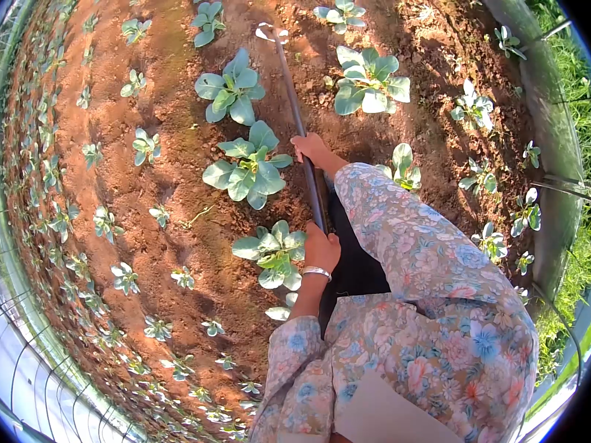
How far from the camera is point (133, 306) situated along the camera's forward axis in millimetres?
1547

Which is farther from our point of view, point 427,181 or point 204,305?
point 204,305

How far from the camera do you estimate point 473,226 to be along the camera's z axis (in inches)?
42.17

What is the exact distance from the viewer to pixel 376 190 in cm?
32.6

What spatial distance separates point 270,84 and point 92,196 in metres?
1.63

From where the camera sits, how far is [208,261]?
1.29 m

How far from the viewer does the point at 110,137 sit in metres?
1.12

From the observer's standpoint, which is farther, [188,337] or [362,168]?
[188,337]

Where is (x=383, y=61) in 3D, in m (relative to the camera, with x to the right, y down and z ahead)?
(0.399, -0.682, 0.744)

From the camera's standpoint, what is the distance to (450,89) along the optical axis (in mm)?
878

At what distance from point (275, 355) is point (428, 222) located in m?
0.32

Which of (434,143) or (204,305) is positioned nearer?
(434,143)

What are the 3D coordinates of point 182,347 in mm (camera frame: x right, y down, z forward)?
(-891, 1045, 1464)

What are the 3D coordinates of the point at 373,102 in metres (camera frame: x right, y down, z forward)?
(0.338, -0.493, 0.819)

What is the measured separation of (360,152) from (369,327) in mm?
989

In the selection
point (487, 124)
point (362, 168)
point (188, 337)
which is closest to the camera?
point (362, 168)

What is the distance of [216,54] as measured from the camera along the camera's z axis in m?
0.95

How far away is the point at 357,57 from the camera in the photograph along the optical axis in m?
0.80

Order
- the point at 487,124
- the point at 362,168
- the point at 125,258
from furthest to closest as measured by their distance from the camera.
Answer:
1. the point at 125,258
2. the point at 487,124
3. the point at 362,168

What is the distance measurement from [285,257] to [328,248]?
0.71 meters

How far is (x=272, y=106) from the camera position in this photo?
1.03 meters

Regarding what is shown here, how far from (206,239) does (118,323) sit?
1516 mm

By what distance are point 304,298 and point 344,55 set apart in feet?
3.17
